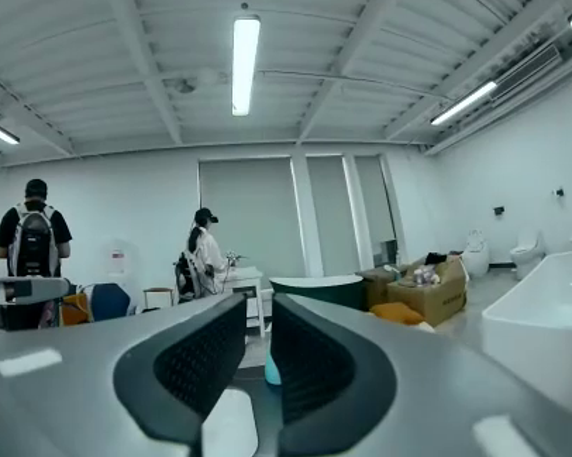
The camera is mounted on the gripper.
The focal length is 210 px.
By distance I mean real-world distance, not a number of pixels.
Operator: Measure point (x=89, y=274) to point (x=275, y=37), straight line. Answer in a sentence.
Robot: The distance from point (x=89, y=274) to point (x=275, y=37) is 3.884m.
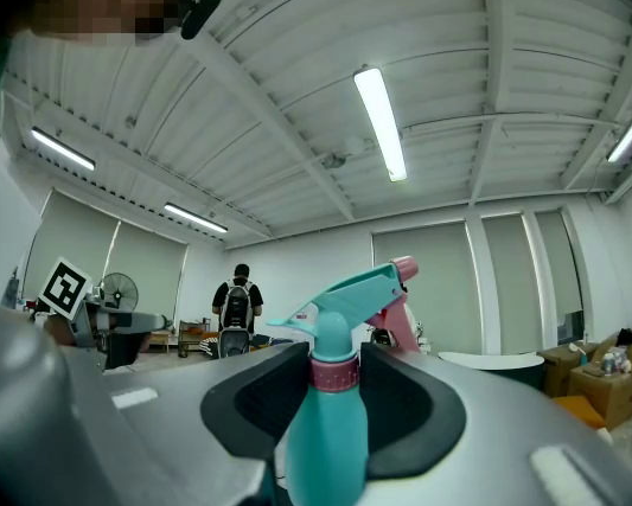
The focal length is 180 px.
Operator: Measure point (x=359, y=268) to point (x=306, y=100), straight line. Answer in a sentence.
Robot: The distance from point (x=359, y=268) to point (x=306, y=100) is 2.372m.
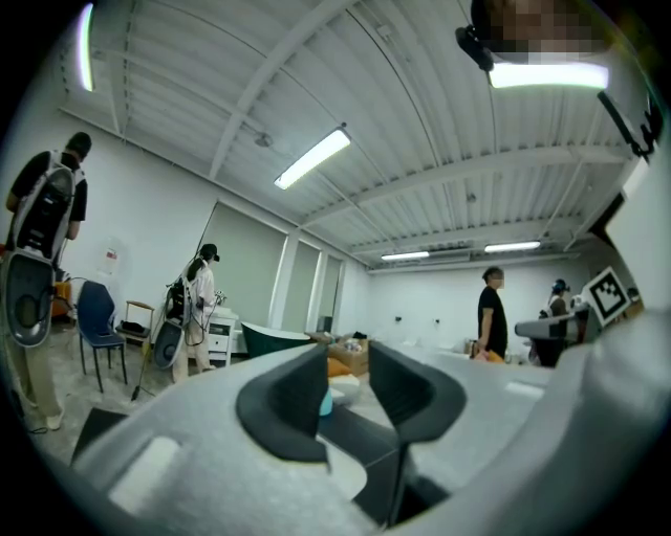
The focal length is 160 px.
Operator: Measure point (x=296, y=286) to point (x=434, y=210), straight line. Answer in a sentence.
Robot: The distance from point (x=296, y=286) to point (x=434, y=210) is 3.096m.
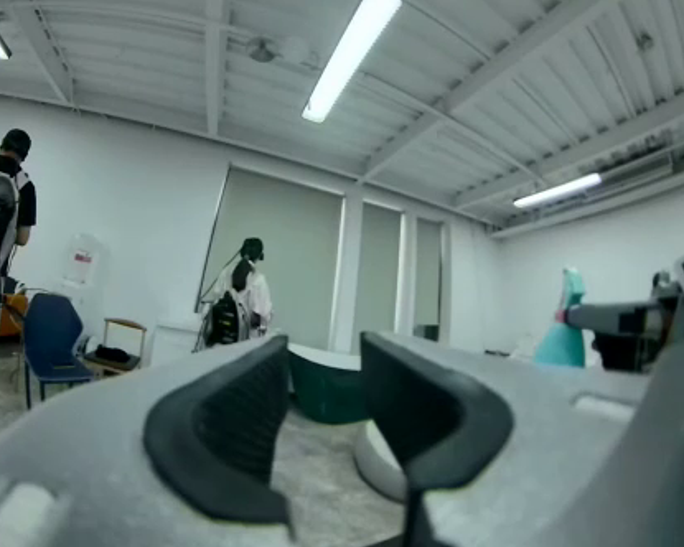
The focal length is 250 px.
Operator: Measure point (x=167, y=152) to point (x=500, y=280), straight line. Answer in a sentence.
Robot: The distance from point (x=167, y=152) to point (x=500, y=280) is 5.606m.
